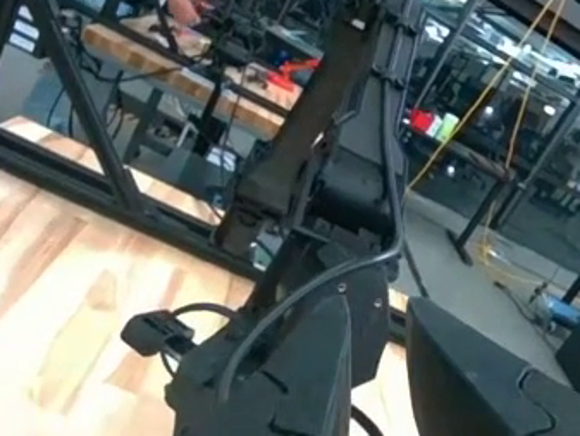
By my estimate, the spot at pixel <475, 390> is 6.8cm from the camera.
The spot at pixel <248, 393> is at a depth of 6.8cm.
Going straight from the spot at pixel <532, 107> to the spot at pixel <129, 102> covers 353.2cm.
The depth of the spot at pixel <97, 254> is 65.1cm.
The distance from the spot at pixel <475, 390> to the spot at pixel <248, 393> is 2.8cm.
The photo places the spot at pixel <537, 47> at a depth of 459.2cm.
